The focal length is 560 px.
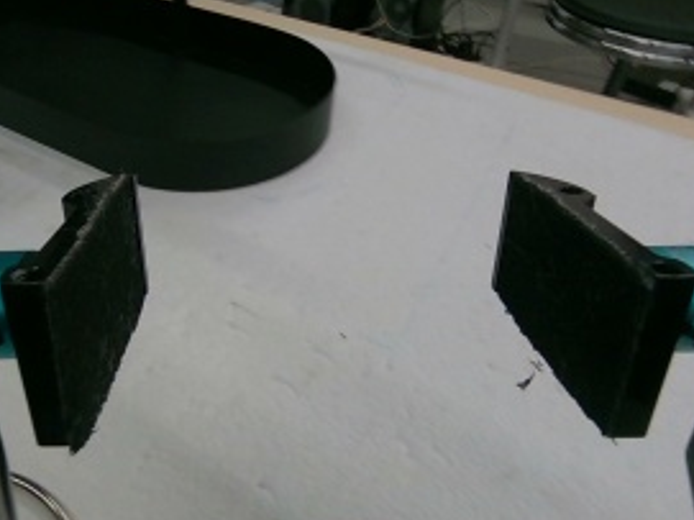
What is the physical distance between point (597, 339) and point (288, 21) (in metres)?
0.466

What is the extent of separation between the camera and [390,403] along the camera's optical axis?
0.647ft

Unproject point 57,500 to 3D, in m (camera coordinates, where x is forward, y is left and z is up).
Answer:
(0.157, 0.085, -0.071)

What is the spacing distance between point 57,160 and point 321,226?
5.81 inches

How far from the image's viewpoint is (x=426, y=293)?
0.239 m

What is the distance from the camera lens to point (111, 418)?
17.8 cm

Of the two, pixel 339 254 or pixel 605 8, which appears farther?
pixel 605 8

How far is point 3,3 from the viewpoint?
1.264 ft

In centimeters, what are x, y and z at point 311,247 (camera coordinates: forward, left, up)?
(25.2, 1.7, 0.6)

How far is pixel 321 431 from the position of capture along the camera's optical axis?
18.6 centimetres

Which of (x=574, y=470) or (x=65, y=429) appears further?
(x=574, y=470)

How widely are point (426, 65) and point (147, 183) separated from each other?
267 millimetres

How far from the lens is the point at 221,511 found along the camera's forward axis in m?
0.163

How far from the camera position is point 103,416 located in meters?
0.178

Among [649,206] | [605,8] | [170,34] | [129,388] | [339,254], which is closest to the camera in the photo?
[129,388]

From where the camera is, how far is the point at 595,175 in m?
0.322

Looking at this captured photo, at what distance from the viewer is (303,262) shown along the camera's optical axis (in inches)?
9.59

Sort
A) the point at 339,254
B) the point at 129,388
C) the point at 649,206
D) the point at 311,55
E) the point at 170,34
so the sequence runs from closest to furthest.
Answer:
the point at 129,388
the point at 339,254
the point at 649,206
the point at 311,55
the point at 170,34

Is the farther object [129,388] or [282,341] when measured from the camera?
[282,341]

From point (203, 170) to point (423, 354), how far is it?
0.442ft

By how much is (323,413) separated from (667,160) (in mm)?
268

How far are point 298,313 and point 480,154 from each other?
0.161 metres

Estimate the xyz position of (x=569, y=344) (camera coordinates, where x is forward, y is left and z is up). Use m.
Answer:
(0.097, -0.036, -0.014)
